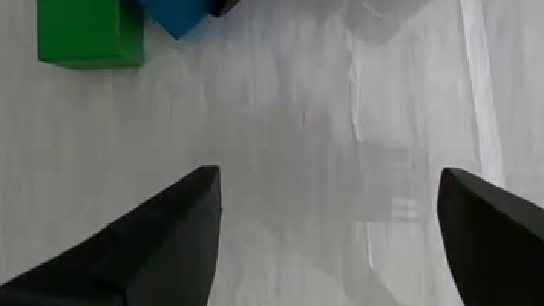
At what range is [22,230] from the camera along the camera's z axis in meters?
0.213

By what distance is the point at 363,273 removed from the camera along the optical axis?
0.206 metres

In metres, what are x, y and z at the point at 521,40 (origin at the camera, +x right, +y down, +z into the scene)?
(0.103, -0.046, 0.198)

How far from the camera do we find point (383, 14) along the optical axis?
201 mm

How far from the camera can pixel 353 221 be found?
205mm

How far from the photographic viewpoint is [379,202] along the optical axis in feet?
0.670

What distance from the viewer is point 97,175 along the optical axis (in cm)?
21.0

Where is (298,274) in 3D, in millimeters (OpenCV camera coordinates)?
(11, 49, 208)

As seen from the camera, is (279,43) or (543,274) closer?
(543,274)

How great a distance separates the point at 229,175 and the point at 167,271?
13.5cm

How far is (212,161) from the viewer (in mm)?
207

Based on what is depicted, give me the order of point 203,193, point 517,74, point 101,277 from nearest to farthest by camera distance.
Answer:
point 101,277, point 203,193, point 517,74

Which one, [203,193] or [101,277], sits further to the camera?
[203,193]

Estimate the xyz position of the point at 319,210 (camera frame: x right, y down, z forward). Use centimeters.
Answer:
(1.9, 2.3, 20.6)

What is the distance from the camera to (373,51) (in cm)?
20.2

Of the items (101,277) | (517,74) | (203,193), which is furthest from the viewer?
(517,74)

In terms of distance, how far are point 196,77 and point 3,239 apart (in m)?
0.105

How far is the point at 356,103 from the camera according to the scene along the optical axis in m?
0.203

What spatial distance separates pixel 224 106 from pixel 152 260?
143mm

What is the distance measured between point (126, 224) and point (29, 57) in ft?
0.530

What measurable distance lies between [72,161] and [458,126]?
0.160 metres
